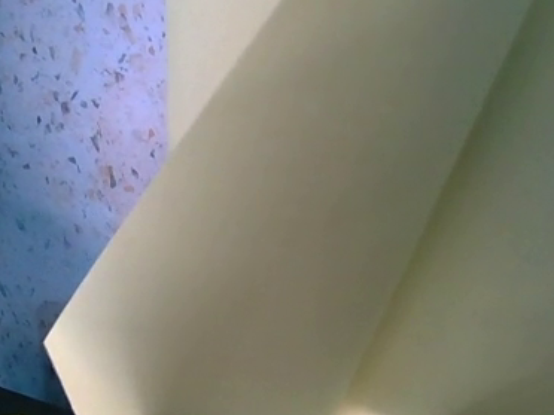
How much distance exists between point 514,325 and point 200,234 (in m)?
0.045

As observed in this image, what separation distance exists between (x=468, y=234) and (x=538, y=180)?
0.45 inches

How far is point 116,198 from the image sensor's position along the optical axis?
0.127m

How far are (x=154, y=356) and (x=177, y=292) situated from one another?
0.039ft

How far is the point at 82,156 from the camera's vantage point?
0.133m

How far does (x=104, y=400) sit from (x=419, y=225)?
0.059m

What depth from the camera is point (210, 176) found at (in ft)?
0.270

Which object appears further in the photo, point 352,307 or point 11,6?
point 11,6

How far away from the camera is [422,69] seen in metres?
0.072

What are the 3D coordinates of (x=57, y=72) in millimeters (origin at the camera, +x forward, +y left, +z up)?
(133, 49, 30)

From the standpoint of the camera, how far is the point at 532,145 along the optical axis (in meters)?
0.073

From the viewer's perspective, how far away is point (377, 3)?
2.82 inches

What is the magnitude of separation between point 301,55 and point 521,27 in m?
0.027

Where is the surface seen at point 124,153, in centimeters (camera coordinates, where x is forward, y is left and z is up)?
(12.3, 3.2, 1.1)

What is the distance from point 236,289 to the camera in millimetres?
84

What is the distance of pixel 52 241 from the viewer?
0.148m

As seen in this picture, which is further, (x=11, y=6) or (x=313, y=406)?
(x=11, y=6)

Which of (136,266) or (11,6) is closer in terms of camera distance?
(136,266)

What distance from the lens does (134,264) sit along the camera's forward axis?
0.088m

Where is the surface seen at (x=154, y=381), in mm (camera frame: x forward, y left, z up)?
(90, 20, -28)
